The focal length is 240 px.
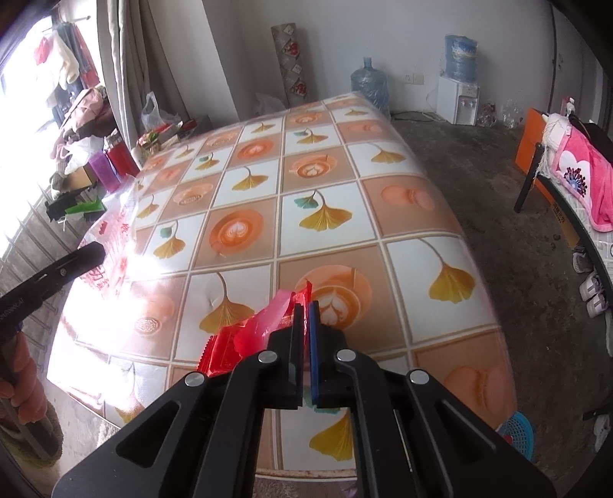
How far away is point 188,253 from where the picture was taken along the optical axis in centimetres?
25.3

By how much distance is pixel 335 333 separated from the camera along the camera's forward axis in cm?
9.7

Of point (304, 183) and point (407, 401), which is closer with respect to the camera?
point (407, 401)

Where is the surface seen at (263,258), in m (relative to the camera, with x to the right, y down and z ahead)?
(-0.040, 0.005, 0.228)

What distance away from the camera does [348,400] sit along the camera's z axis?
0.215 feet

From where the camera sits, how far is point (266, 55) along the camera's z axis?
45.92 inches

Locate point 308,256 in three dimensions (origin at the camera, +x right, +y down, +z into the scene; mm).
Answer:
(4, 3, 218)

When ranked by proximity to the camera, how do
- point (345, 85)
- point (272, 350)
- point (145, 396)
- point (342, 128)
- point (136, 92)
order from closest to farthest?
point (272, 350) < point (145, 396) < point (342, 128) < point (136, 92) < point (345, 85)

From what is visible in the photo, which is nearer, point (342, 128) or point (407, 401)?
point (407, 401)

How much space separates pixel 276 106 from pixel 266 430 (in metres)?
1.652

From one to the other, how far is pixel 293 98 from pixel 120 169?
1211mm

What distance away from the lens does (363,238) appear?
0.216m

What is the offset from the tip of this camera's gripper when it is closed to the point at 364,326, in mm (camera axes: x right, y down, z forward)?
(44, 18, 35)

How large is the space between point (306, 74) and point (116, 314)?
1778 millimetres

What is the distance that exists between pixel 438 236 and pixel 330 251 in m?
0.107

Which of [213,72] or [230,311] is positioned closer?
[230,311]

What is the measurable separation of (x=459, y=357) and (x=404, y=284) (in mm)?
75

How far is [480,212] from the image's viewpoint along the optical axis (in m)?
0.811

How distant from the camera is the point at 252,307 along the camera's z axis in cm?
19.6

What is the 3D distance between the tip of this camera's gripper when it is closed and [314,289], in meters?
0.066

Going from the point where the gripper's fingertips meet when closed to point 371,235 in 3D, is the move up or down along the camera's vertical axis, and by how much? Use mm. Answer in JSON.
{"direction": "up", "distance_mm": 53}

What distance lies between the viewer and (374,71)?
1.190 metres

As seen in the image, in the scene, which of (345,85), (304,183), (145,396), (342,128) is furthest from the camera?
(345,85)

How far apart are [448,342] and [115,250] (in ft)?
0.869

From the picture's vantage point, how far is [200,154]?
1.436 feet

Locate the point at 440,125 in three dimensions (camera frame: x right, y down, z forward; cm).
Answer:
(102.7, -95.7, 136.1)

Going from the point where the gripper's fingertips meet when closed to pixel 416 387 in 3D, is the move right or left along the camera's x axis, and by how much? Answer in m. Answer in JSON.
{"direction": "right", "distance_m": 0.034}
